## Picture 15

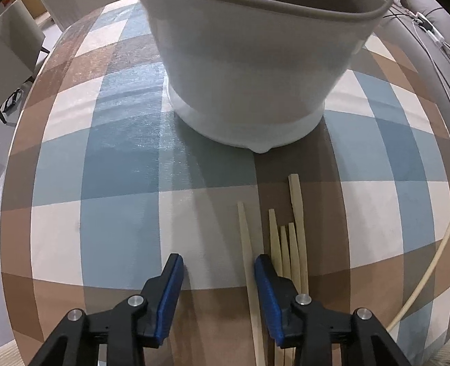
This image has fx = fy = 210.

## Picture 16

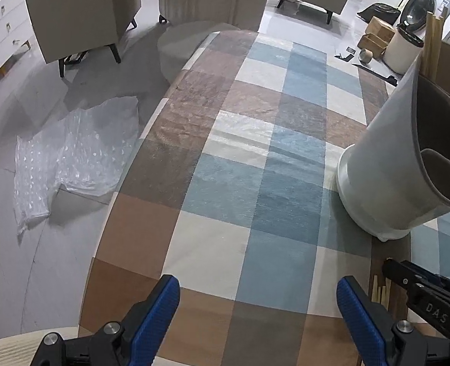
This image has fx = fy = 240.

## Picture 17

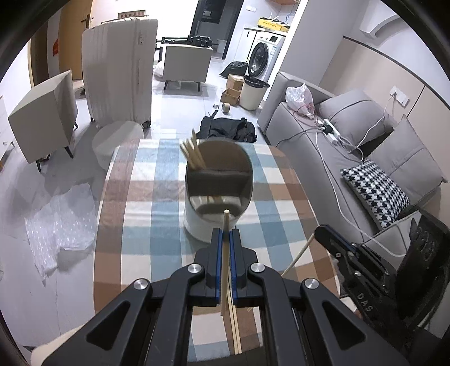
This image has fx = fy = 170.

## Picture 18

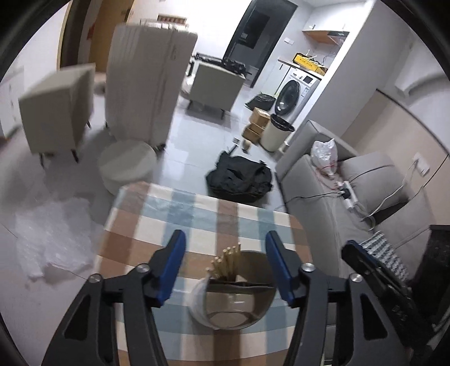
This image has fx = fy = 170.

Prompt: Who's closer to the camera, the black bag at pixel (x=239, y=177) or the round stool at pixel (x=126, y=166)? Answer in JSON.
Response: {"answer": "round stool"}

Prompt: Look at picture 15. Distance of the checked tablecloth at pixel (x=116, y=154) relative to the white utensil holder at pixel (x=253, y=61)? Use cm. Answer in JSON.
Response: {"answer_cm": 11.6}

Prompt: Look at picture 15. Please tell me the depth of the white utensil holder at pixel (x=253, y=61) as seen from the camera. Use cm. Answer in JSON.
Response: {"answer_cm": 6.6}

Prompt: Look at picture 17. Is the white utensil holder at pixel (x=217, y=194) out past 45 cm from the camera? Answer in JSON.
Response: {"answer": false}

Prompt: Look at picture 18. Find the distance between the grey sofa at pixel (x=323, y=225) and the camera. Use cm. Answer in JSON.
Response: {"answer_cm": 72.0}

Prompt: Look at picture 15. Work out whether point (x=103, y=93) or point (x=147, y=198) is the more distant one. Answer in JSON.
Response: {"answer": "point (x=103, y=93)"}

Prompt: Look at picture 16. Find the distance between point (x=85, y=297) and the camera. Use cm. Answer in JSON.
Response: {"answer_cm": 16.2}

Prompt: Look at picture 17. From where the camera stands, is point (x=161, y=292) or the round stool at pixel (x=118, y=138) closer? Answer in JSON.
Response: {"answer": "point (x=161, y=292)"}

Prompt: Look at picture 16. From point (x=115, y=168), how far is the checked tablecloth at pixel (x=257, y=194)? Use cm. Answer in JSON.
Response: {"answer_cm": 50.4}

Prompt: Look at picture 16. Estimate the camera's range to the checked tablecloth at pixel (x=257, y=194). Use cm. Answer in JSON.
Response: {"answer_cm": 21.8}

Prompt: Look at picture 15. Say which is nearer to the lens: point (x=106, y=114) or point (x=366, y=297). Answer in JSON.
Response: {"answer": "point (x=366, y=297)"}

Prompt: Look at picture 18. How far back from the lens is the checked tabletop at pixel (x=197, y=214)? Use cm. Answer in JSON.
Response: {"answer_cm": 44.6}

